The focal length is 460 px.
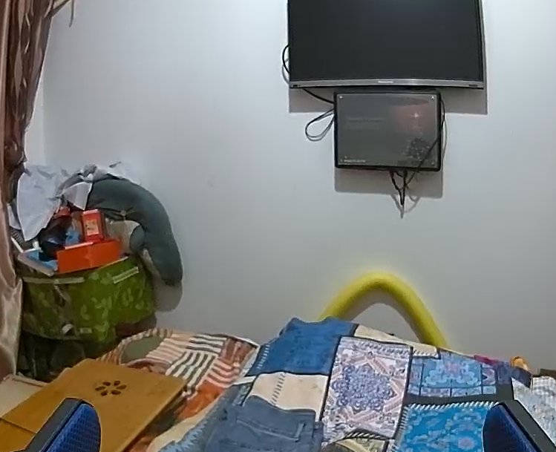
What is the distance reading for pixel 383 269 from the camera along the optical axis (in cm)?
177.6

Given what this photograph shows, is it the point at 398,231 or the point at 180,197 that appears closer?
the point at 398,231

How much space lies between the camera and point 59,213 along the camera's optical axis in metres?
1.925

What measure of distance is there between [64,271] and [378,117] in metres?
1.330

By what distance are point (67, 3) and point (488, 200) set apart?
223.4 cm

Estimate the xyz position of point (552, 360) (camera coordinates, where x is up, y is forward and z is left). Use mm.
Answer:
(-530, 1598, -1142)

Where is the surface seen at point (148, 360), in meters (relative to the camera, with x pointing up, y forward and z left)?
(-0.378, 1.239, 0.373)

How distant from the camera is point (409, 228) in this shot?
1719 mm

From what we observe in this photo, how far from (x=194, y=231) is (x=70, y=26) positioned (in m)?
1.295

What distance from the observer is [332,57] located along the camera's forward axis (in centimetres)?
163.1

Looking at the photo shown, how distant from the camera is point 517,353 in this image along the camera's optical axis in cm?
164.5

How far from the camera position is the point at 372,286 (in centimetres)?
177.6

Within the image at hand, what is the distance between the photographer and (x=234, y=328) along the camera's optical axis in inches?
79.55

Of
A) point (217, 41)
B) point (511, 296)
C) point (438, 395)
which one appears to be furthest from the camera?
point (217, 41)

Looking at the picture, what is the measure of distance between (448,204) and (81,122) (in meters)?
1.740

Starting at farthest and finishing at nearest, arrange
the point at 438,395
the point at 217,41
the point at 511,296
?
the point at 217,41, the point at 511,296, the point at 438,395

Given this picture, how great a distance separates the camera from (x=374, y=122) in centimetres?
162.6

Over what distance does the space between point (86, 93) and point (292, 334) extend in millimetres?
1662

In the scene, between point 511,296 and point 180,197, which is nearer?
point 511,296

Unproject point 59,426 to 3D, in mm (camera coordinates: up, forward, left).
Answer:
(-45, 91, 52)

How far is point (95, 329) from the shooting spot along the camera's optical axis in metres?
1.696

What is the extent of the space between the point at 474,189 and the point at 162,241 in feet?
4.226

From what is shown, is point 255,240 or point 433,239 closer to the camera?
point 433,239
